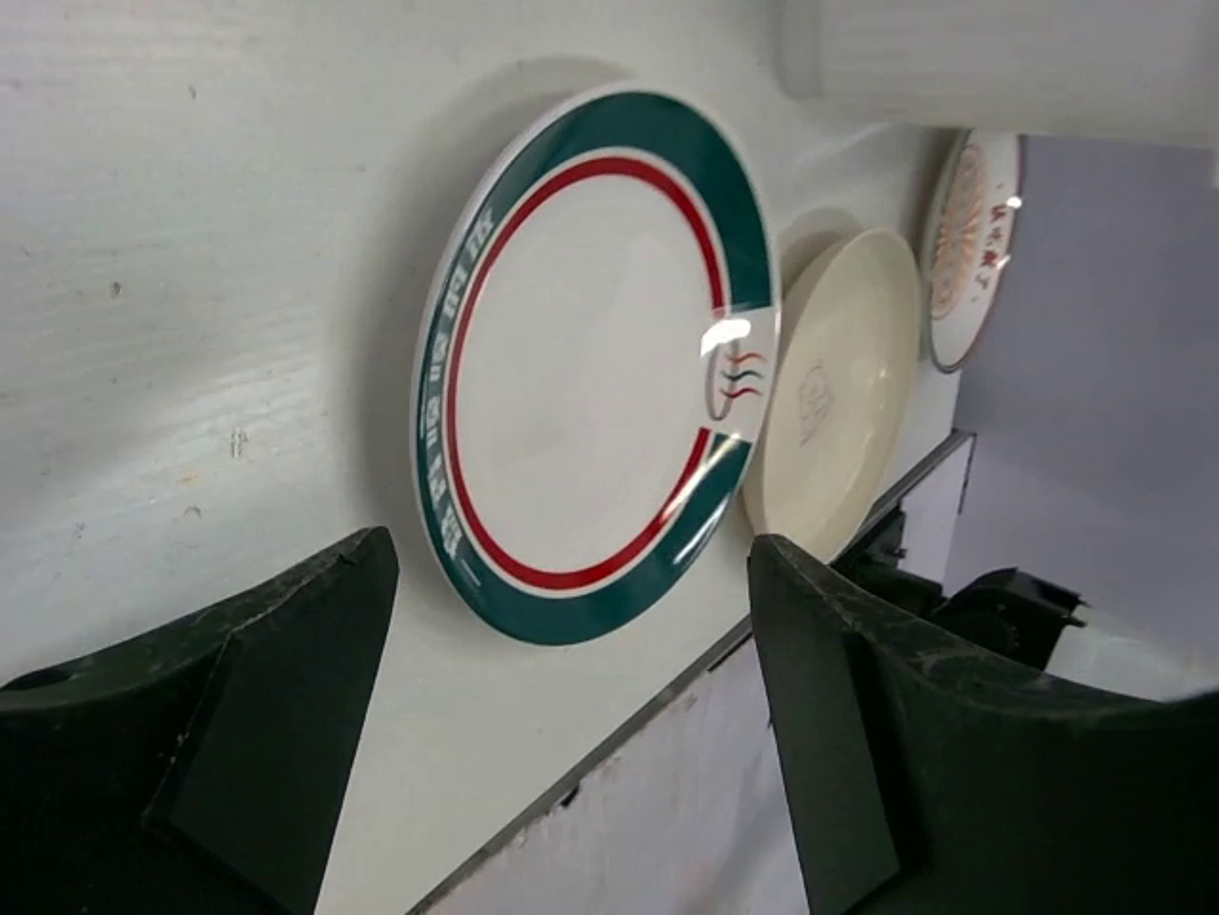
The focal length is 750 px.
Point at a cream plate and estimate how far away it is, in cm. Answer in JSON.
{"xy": [839, 391], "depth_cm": 46.6}
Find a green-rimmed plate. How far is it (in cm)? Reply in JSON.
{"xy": [593, 365], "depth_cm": 28.2}
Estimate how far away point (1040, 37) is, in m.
0.26
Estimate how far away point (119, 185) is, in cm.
15.4
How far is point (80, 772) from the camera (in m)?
0.06
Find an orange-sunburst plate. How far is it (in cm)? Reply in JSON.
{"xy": [970, 237], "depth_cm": 59.3}
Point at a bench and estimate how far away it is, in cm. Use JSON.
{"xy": [193, 229], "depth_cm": 16.7}
